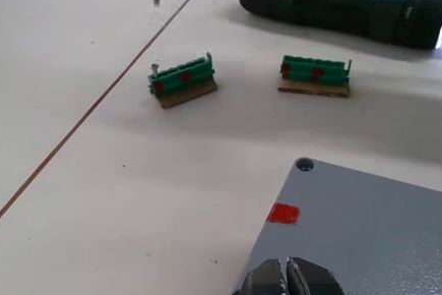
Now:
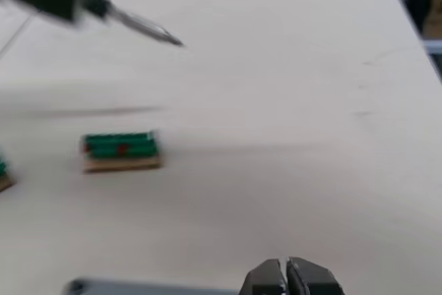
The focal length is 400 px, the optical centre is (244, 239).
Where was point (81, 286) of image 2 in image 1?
[308, 165]
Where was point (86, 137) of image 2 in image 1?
[285, 58]
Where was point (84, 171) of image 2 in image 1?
[278, 89]
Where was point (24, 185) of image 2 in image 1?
[225, 93]
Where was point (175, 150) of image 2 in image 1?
[363, 84]
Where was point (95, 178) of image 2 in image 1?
[288, 97]
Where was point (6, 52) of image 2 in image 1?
out of view
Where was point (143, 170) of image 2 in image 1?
[332, 97]
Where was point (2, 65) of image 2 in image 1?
out of view
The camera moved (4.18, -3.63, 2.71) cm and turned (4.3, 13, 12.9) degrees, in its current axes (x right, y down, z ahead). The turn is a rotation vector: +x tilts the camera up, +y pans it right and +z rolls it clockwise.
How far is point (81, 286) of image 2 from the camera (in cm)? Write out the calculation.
Same point in image 1: (308, 165)
Lens distortion: small
Corrected for the turn = (308, 165) rotated by (-4.3, -13, -12.9) degrees = (203, 194)
Shift in x = 203 - 81 = 122 px
Pixels from centre = 203 - 244 = -41 px
Depth = (focal length * move right - pixels from centre * move ahead) / shift = (400 * 4.18 - (-41) * 2.71) / 122 = (1672 - (-111.11)) / 122 = 1783.11 / 122 = 14.6 cm
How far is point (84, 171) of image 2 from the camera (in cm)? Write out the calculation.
Same point in image 1: (278, 89)
Lens distortion: small
Corrected for the turn = (278, 89) rotated by (-4.3, -13, -12.9) degrees = (157, 127)
Shift in x = 157 - 84 = 73 px
Pixels from centre = 157 - 244 = -87 px
Depth = (focal length * move right - pixels from centre * move ahead) / shift = (400 * 4.18 - (-87) * 2.71) / 73 = (1672 - (-235.77)) / 73 = 1907.77 / 73 = 26.1 cm
